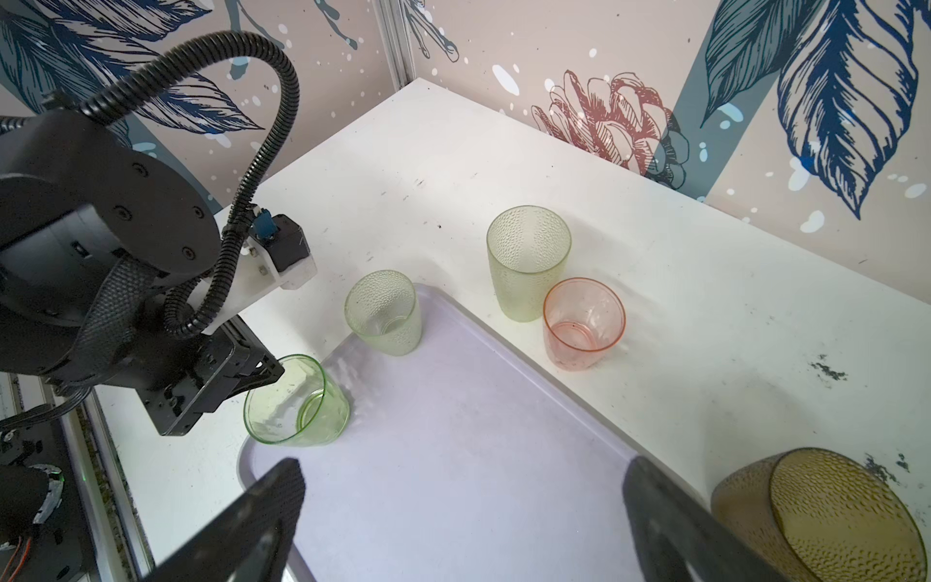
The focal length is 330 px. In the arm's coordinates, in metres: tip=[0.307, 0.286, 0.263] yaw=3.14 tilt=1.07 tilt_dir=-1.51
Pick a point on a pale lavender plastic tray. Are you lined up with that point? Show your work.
Pale lavender plastic tray: at (467, 481)
Spot straight below the gripper: (491, 508)
Error right in the image ~ -0.021 m
Error up in the image ~ 0.020 m
Image right, in the arm's axes = (cos(yaw), sin(yaw)) = (cos(3.14), sin(3.14)) = (-1.000, 0.002)
Image up, in the arm's axes = (-sin(yaw), cos(yaw)) = (-0.002, -1.000)
Move = error right * image right + error up * image up = -0.021 * (-1.000, 0.002) + 0.020 * (-0.002, -1.000) = (0.021, -0.020) m
Target = tip + move = (0.307, 0.286) + (0.021, -0.020) = (0.328, 0.266) m
Distance to move = sqrt(0.021**2 + (-0.020)**2) = 0.029 m
Lined up (within 0.02 m)? 0.029 >= 0.02, so no
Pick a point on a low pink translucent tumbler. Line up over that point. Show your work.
Low pink translucent tumbler: at (593, 320)
Spot straight below the gripper: (491, 508)
Error right in the image ~ 0.121 m
Error up in the image ~ 0.159 m
Image right, in the arm's axes = (cos(yaw), sin(yaw)) = (cos(3.14), sin(3.14)) = (-1.000, 0.002)
Image up, in the arm's axes = (-sin(yaw), cos(yaw)) = (-0.002, -1.000)
Move = error right * image right + error up * image up = 0.121 * (-1.000, 0.002) + 0.159 * (-0.002, -1.000) = (-0.121, -0.159) m
Target = tip + move = (0.307, 0.286) + (-0.121, -0.159) = (0.186, 0.127) m
Distance to move = sqrt((-0.121)**2 + (-0.159)**2) = 0.200 m
Lined up to begin with (within 0.02 m)? 0.200 >= 0.02, so no
